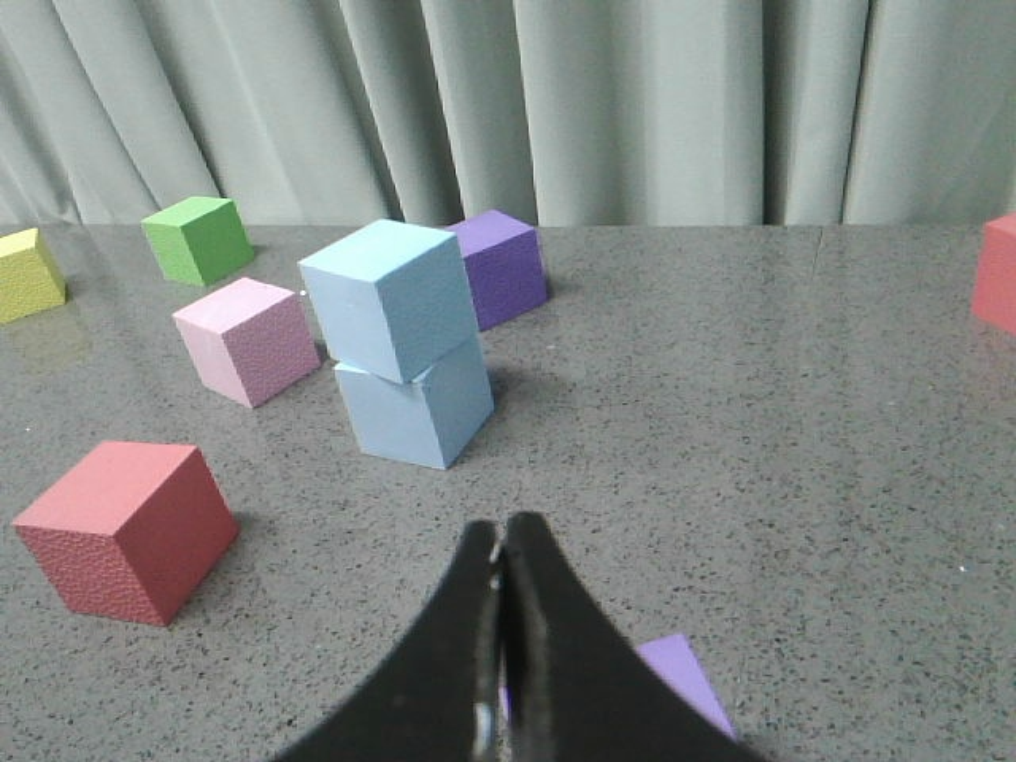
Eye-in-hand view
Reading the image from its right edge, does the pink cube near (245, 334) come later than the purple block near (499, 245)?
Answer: Yes
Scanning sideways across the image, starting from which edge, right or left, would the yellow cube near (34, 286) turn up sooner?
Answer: Left
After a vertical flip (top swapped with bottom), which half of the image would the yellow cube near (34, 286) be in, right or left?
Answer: Left
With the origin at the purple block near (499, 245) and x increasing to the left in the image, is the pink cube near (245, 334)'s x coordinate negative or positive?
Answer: Positive
